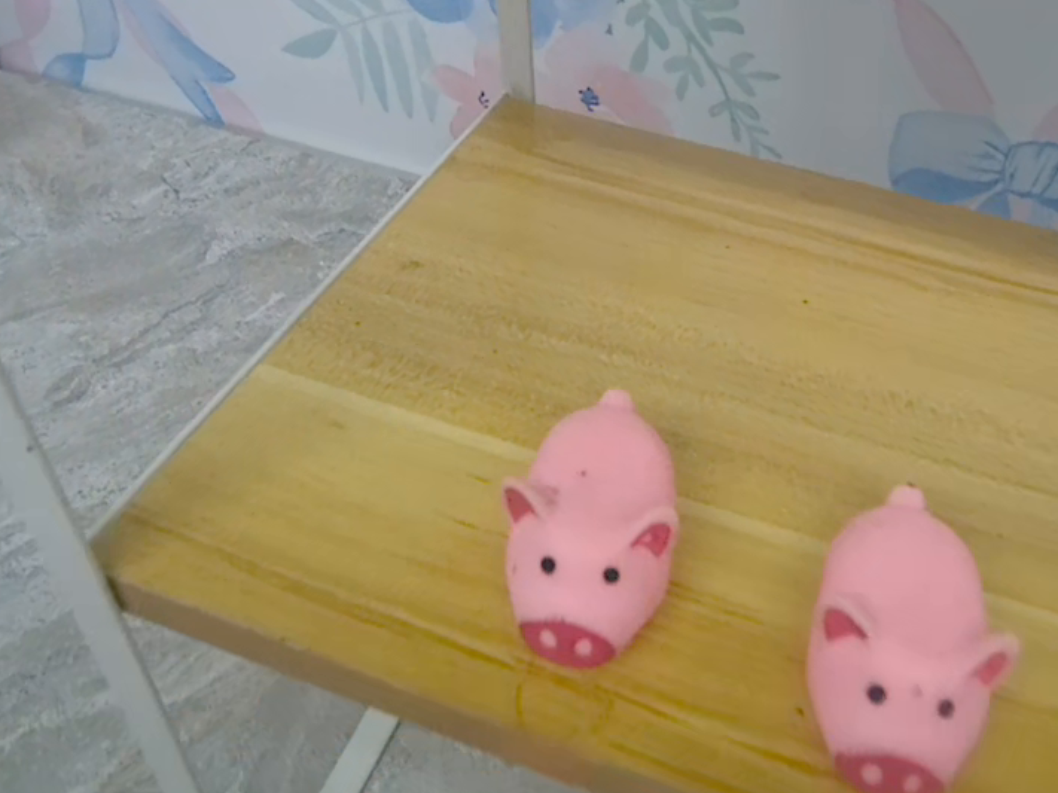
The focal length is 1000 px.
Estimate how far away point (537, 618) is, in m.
0.178
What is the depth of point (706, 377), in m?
0.246
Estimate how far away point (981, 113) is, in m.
0.505
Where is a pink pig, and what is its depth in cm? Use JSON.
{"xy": [595, 506], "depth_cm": 18.2}
